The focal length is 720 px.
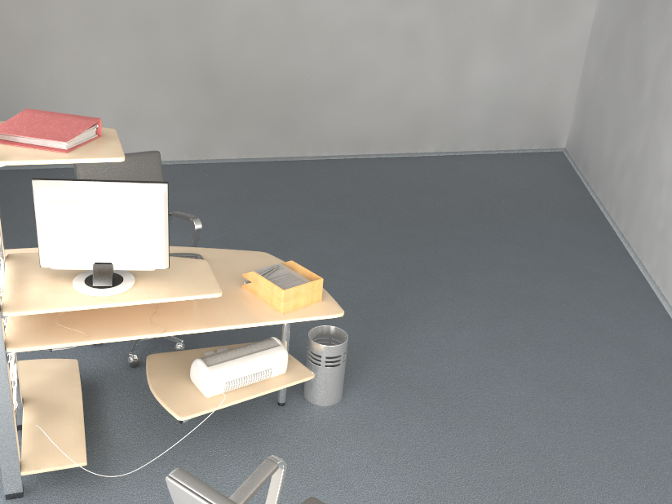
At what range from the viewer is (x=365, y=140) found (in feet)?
26.3

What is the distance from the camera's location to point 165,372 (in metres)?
3.45

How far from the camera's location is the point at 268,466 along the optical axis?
7.11ft

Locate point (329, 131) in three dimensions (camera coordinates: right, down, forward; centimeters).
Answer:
(-8, -130, 781)

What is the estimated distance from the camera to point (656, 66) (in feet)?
20.0

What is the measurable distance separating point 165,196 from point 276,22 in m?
4.74

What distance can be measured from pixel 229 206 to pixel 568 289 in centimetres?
289

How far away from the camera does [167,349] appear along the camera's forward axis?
4.15 m

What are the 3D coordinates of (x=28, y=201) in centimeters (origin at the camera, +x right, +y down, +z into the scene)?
(-261, -43, 606)

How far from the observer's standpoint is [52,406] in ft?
11.0

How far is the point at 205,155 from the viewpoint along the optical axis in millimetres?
7427

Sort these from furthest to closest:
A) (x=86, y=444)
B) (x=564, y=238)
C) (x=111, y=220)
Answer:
(x=564, y=238), (x=86, y=444), (x=111, y=220)

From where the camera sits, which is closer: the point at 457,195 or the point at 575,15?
the point at 457,195

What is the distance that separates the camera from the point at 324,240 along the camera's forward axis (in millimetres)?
5823

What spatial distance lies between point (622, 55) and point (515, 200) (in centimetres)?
172

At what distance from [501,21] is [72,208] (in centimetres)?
638

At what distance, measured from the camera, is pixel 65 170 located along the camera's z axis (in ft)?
22.5

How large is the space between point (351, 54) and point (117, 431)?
5.18m

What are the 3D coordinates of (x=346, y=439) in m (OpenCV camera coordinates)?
(0.05, 0.92, 3.55)

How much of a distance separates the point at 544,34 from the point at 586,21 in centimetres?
56

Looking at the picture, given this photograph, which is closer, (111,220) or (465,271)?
(111,220)

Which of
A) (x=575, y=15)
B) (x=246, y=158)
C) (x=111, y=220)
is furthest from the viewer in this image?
(x=575, y=15)
